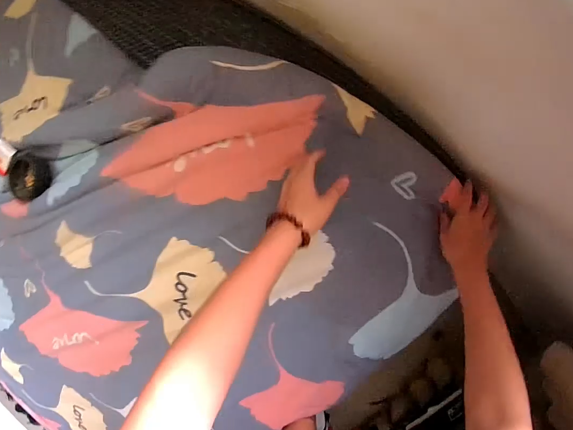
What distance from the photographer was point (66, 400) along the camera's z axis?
669 mm

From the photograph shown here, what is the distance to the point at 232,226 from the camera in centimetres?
59.0

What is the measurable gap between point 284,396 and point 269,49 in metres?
0.680

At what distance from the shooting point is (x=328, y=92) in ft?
1.731

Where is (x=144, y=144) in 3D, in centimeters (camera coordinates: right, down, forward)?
(-24.9, -12.9, 53.9)

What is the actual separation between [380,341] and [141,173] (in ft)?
1.818

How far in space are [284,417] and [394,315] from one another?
0.308 m

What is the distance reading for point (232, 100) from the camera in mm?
527

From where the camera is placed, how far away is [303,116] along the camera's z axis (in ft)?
1.795

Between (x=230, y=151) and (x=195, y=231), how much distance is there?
0.527 feet

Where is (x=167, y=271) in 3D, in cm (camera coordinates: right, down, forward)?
(-22.7, 11.1, 59.9)

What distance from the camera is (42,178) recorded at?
0.566m

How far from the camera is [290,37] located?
0.570 m

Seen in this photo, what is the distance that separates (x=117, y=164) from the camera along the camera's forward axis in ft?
1.790

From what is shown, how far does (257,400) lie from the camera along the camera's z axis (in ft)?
1.996

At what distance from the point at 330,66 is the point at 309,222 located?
329 mm

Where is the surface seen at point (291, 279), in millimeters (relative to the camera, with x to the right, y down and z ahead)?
(10, 116, 590)

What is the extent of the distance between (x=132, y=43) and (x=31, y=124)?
29.6 cm
